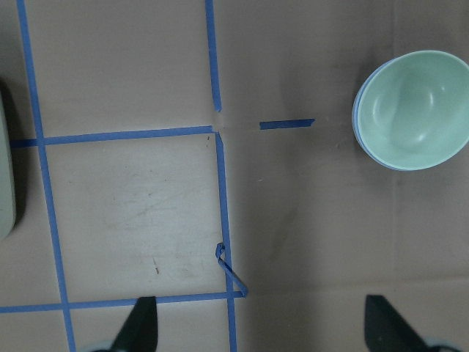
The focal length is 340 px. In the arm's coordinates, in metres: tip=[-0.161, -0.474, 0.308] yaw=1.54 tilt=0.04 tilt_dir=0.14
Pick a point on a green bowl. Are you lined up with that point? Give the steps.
Green bowl: at (411, 119)
Where the gripper would land: (243, 185)
Gap right in the picture ~ 0.218 m
Gap up in the picture ~ 0.089 m
Picture right, in the arm's axes = (cos(yaw), sin(yaw)) = (cos(1.54), sin(1.54)) = (0.031, 1.000)
Picture up, in the arm's axes = (-sin(yaw), cos(yaw)) = (-1.000, 0.031)
Move = gap right * picture right + gap up * picture up = 0.218 * (0.031, 1.000) + 0.089 * (-1.000, 0.031) = (-0.082, 0.221) m
New position = tip + move = (-0.161, -0.474) + (-0.082, 0.221) = (-0.243, -0.253) m
Distance to move = sqrt((-0.082)**2 + 0.221**2) = 0.236 m
Lined up (within 0.02 m)? 0.236 >= 0.02, so no
